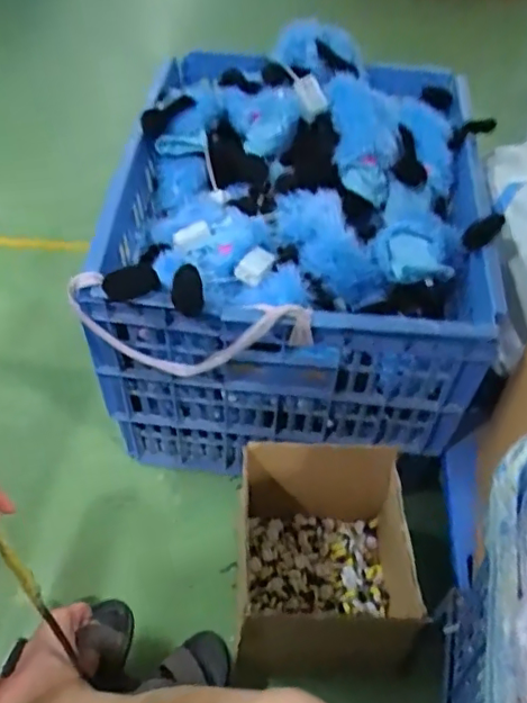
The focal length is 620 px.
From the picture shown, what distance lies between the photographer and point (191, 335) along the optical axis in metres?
0.959

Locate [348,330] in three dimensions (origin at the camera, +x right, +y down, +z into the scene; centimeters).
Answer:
(12.3, -2.9, 90.6)

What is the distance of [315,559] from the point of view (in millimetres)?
1033

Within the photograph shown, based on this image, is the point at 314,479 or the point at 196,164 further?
the point at 196,164

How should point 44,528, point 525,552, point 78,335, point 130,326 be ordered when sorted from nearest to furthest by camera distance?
point 525,552, point 130,326, point 44,528, point 78,335

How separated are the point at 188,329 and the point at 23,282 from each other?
77.9 centimetres

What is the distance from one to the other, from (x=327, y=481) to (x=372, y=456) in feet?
0.295

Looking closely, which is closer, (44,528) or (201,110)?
(44,528)

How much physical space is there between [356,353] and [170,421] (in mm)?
369

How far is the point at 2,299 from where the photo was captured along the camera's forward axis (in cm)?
152.5

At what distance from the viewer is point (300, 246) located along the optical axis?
3.571ft

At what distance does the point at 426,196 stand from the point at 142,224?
1.760 ft

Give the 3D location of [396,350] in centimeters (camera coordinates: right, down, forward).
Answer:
(19.7, 0.0, 93.2)

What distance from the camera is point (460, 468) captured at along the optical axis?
1078 millimetres

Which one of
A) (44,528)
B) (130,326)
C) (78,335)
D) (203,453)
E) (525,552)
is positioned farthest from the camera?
(78,335)

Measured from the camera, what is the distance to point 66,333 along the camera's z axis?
1.485m

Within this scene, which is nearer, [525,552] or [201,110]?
[525,552]

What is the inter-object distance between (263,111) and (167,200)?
0.828 feet

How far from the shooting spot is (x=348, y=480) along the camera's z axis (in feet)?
3.412

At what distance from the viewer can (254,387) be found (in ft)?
3.346

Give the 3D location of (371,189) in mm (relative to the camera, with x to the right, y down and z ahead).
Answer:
(204, -301, 1233)

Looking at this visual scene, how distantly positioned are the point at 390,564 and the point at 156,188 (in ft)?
2.709

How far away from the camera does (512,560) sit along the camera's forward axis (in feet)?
1.534
